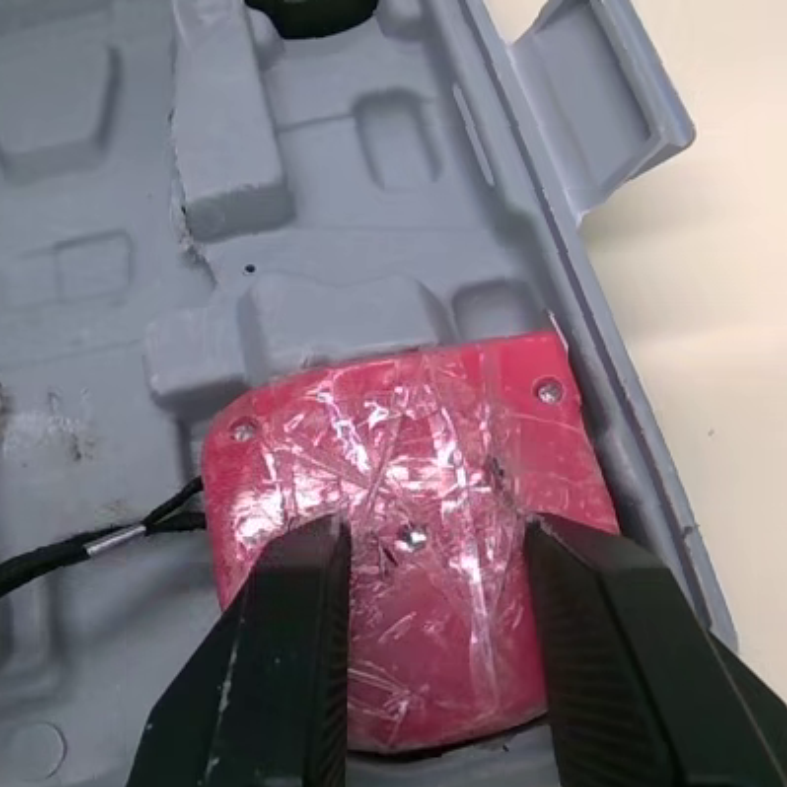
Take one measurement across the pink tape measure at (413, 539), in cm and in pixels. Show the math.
Physical span: about 5.5 cm
Opposite edges: (378, 358), (453, 741)
Span in pixels = sqrt((453 - 378)^2 + (741 - 358)^2) = 390 px
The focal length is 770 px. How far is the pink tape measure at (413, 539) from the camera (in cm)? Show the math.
Distance = focal length * physical span / span in pixels = 770 * 5.5 / 390 = 10.9 cm
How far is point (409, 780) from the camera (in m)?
0.097
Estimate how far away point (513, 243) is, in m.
0.134
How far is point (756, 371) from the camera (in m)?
0.140
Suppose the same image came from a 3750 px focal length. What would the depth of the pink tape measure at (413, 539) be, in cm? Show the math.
Distance = focal length * physical span / span in pixels = 3750 * 5.5 / 390 = 52.9 cm
